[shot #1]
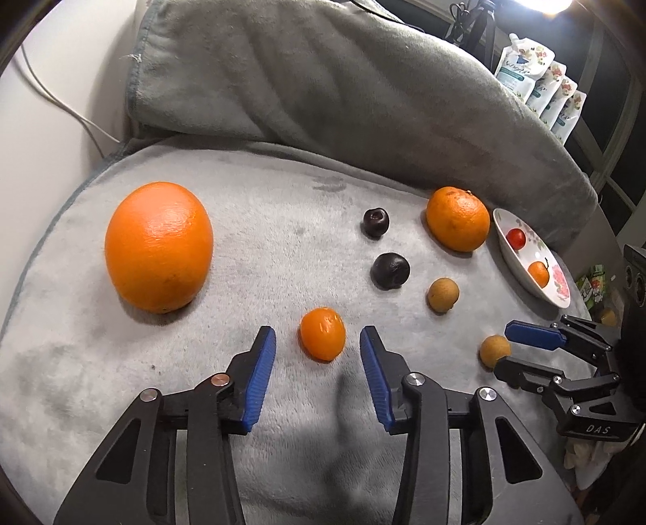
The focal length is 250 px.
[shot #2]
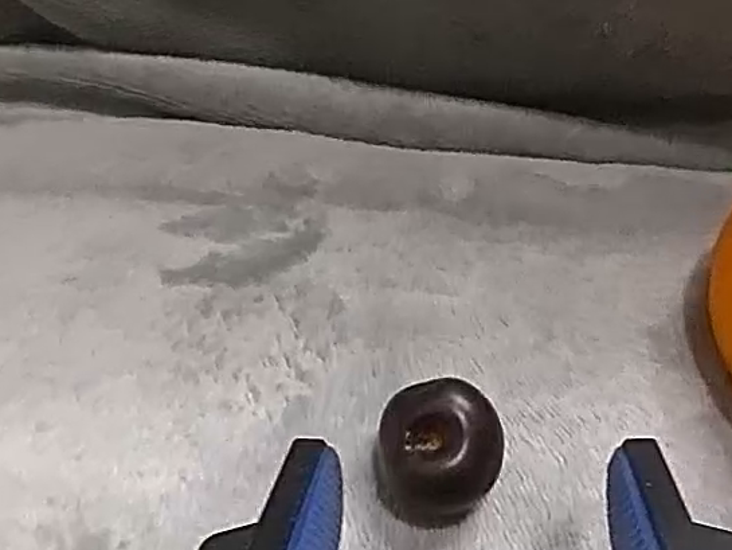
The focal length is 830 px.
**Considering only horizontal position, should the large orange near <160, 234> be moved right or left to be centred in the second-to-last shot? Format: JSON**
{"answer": "right"}

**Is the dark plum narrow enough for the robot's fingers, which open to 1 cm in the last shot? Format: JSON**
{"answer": false}

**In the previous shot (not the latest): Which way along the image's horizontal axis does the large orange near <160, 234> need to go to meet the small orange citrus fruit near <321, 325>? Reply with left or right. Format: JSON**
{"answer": "right"}

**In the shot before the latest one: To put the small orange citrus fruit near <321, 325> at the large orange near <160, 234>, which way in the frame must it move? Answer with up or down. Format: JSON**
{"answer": "up"}

